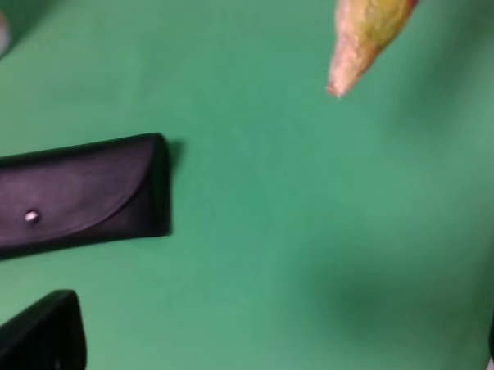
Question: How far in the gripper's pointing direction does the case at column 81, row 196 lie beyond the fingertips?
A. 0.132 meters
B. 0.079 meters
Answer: A

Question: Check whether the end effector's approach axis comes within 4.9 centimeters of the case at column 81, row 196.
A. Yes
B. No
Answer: B

